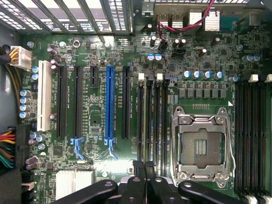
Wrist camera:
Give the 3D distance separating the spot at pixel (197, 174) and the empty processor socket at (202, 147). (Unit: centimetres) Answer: 3.6 centimetres
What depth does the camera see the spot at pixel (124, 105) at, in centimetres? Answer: 21.3 centimetres
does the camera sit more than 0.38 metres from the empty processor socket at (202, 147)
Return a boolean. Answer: false
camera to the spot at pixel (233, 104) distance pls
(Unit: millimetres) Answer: 215 millimetres
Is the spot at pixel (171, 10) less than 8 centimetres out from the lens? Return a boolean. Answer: false
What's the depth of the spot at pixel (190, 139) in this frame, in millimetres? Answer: 212 millimetres
